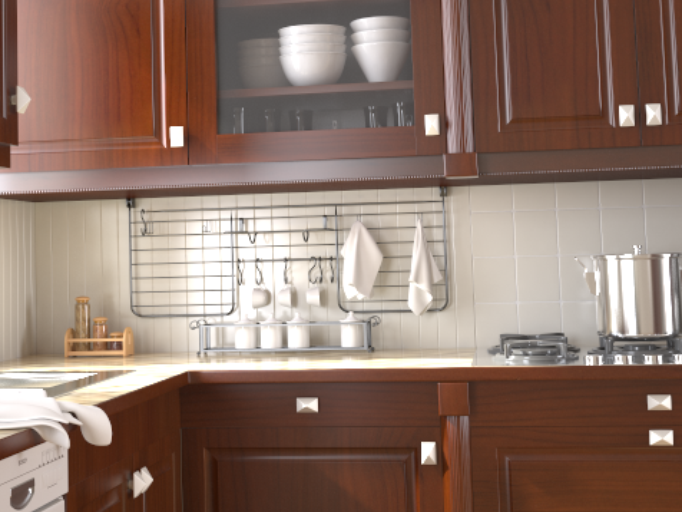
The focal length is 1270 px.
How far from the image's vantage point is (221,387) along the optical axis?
3.04 meters

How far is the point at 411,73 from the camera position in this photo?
3.10 meters

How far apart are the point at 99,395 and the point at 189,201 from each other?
4.04 feet

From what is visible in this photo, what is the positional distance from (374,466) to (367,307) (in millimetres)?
676

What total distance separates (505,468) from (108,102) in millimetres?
1323

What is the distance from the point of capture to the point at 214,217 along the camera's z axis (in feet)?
11.9

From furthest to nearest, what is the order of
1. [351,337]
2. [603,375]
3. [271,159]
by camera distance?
1. [351,337]
2. [271,159]
3. [603,375]

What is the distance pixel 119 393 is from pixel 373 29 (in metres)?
1.15

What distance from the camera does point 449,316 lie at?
355 cm

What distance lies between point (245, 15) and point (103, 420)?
4.34 feet

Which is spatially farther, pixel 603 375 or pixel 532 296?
pixel 532 296

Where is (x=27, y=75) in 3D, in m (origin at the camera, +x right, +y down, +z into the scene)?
(-0.81, -0.47, 3.23)

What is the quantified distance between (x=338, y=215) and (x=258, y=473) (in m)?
0.84

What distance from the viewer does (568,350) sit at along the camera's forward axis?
128 inches

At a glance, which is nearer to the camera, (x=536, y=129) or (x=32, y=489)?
(x=32, y=489)

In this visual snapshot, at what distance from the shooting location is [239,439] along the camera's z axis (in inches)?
119

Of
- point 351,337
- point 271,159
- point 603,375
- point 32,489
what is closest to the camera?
point 32,489

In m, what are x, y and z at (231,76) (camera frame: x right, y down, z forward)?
(-0.28, -0.45, 3.16)

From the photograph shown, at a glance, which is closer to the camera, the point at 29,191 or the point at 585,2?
the point at 585,2

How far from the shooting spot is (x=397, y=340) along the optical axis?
3.57 m

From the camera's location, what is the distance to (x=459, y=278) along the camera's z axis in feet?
11.6

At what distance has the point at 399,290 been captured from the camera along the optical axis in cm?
357

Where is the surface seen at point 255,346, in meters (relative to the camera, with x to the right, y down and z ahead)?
(-0.24, 0.25, 3.51)
